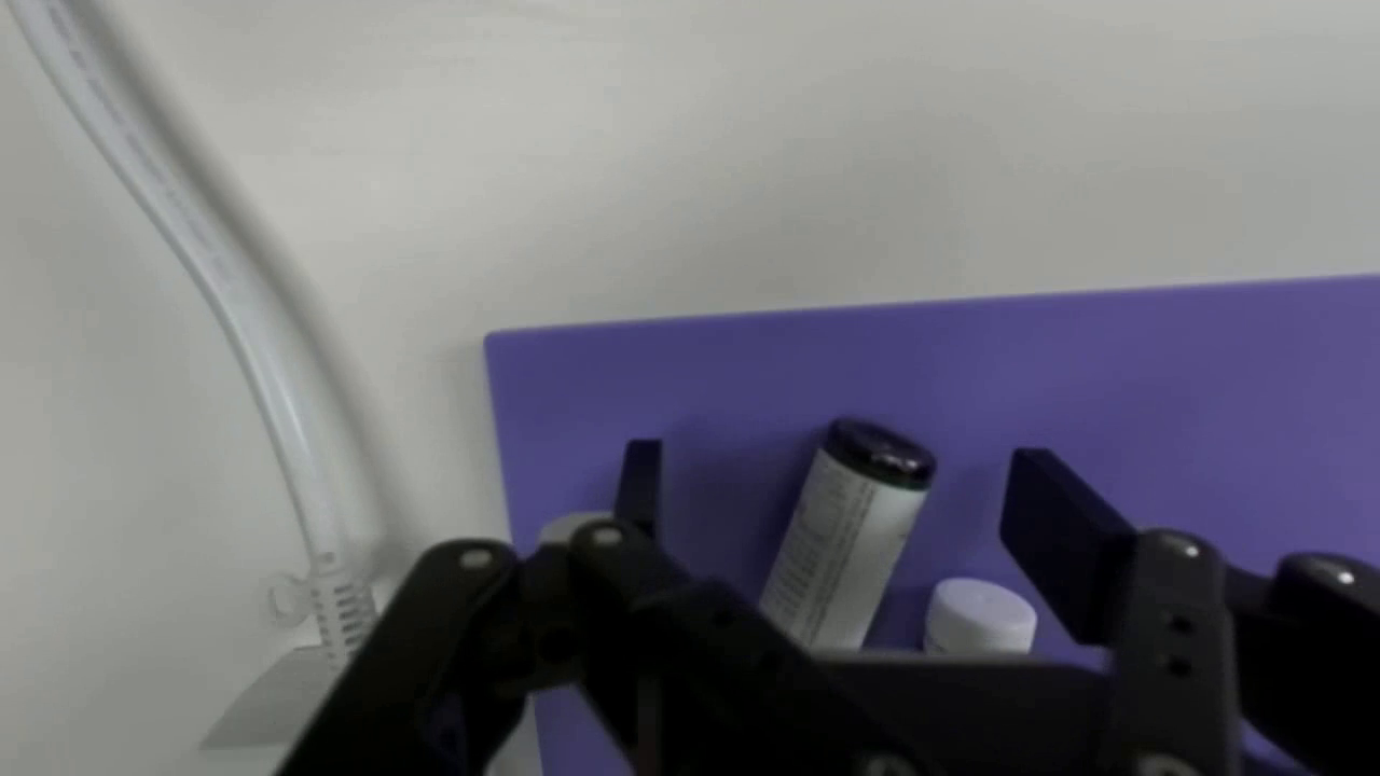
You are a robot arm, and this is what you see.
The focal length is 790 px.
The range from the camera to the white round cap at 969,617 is seventeen centimetres.
